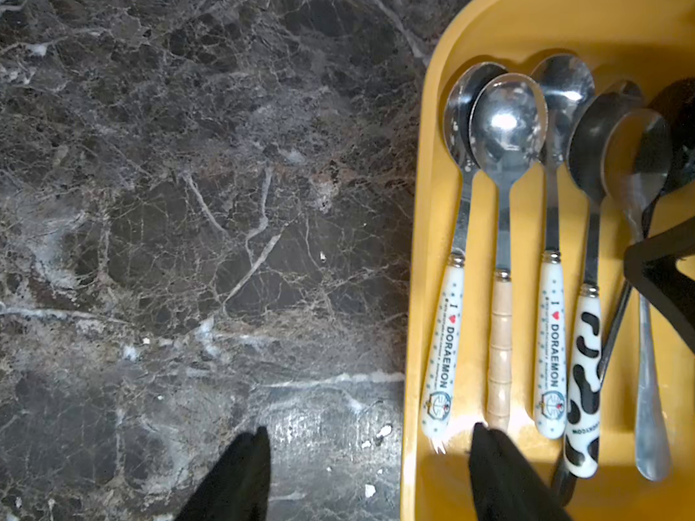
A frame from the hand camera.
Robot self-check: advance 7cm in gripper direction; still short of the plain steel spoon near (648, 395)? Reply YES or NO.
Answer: YES
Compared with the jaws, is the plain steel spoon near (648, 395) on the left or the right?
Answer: right
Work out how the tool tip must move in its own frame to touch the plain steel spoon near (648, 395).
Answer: right: 14.9cm / down: 9.8cm / forward: 9.7cm
